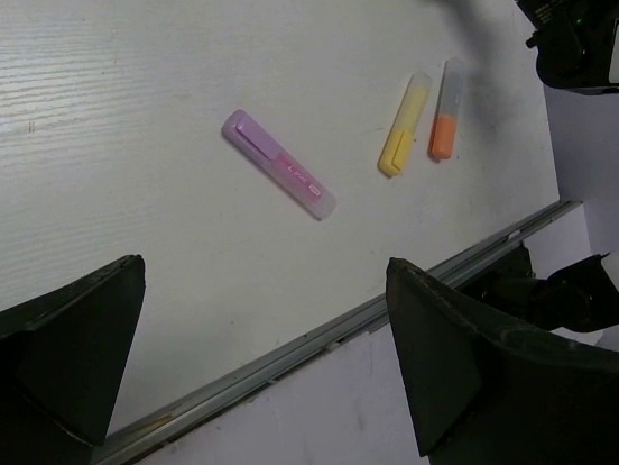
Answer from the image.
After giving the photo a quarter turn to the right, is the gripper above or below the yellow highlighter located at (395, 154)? above
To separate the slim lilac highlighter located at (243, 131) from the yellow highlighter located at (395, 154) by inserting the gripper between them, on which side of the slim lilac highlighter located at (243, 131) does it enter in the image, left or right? right
